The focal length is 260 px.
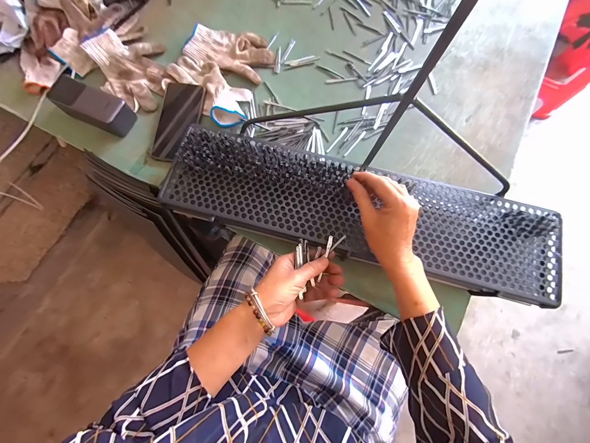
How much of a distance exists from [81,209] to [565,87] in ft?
6.857

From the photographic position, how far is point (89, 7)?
523 millimetres

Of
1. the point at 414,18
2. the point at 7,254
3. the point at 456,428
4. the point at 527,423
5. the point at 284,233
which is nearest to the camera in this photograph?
the point at 456,428

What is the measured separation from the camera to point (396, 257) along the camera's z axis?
1.035 feet

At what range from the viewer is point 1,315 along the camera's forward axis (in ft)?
2.931

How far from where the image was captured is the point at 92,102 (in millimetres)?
453

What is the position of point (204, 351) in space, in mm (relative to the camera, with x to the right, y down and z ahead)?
(-106, 153, 300)

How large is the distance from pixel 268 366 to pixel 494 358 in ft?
3.454

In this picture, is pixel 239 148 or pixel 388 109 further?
pixel 388 109

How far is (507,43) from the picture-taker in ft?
1.878

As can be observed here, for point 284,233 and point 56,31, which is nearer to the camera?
point 284,233

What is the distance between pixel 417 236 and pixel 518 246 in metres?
0.152

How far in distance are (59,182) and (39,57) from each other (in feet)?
1.526

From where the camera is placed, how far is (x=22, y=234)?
826 millimetres

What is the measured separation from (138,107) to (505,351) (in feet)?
4.763

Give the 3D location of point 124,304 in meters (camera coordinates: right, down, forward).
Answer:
(-0.672, 0.327, 1.013)

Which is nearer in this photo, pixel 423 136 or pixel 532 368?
pixel 423 136

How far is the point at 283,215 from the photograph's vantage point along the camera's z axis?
0.389 meters

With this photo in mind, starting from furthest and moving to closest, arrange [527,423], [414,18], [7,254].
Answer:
[527,423] → [7,254] → [414,18]

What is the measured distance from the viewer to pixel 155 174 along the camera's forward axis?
486 mm

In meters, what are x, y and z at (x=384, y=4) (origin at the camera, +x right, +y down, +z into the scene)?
(0.206, -0.500, 0.592)

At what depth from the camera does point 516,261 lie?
378 mm

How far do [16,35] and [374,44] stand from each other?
73.0 centimetres
